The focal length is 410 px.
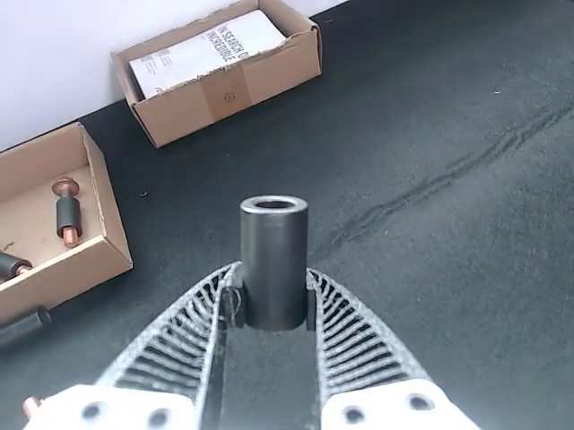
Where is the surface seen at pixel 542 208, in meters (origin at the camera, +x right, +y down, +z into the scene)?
(0.171, -0.002, 0.272)

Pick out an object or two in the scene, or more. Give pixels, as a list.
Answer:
- upright dark sleeve (273, 246)

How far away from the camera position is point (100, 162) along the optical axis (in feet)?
1.26

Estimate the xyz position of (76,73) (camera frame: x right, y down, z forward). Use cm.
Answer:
(-22.6, -15.0, 44.5)

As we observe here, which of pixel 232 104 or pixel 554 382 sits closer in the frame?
pixel 554 382

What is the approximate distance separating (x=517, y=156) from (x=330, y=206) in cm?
14.2

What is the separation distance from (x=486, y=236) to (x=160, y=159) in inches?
11.33

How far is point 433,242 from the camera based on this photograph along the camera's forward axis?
27.4 cm

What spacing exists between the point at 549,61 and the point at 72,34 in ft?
1.49

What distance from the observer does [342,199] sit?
12.33 inches

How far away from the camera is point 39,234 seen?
0.36 metres

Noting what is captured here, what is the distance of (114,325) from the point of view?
290 mm

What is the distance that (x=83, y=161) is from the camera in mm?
403

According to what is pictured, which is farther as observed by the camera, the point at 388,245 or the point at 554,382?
the point at 388,245

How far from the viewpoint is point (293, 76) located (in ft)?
1.34

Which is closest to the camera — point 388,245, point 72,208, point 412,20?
point 388,245

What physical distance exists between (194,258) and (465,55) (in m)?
0.31

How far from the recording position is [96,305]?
0.30 m
